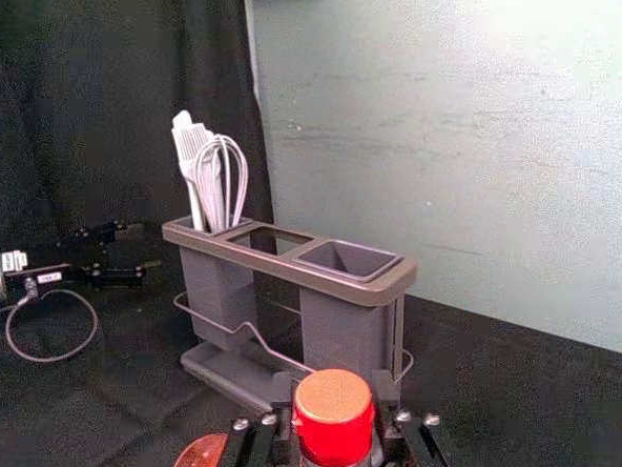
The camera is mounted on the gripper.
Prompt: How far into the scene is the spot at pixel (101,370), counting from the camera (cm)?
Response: 44 cm from the camera.

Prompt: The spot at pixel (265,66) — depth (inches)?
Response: It's roughly 38 in from the lens.

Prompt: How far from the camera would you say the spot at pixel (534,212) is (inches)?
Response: 28 in, roughly.

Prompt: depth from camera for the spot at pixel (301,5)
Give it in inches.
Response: The camera is 34 in from the spot at pixel (301,5).

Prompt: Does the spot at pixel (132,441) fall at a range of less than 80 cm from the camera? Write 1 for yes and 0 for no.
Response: 1

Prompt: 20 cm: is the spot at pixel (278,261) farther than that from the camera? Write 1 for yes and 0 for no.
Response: 1

